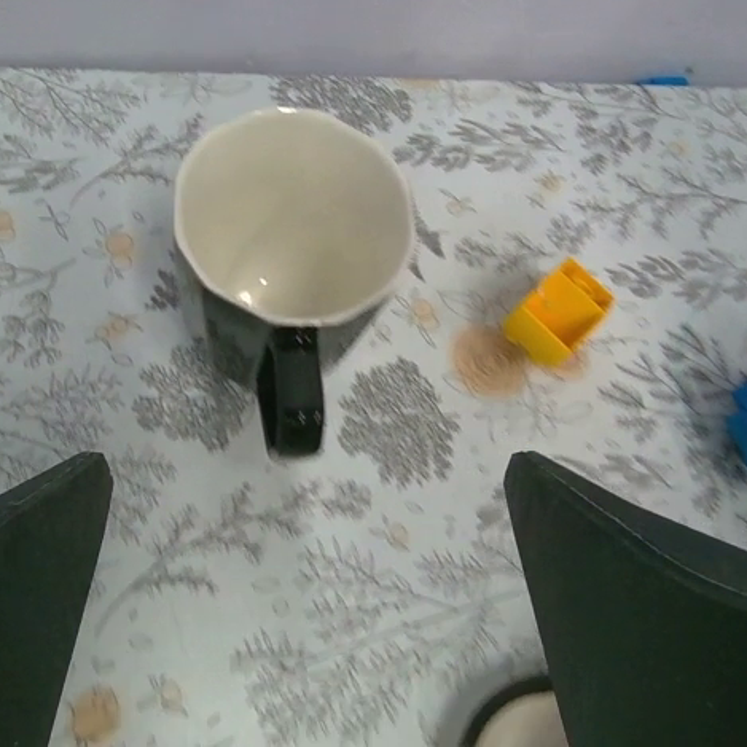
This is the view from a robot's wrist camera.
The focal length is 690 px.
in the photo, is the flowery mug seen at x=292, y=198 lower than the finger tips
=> No.
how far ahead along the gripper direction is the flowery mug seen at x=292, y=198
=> 149 millimeters forward.
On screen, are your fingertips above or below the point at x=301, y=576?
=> Above.
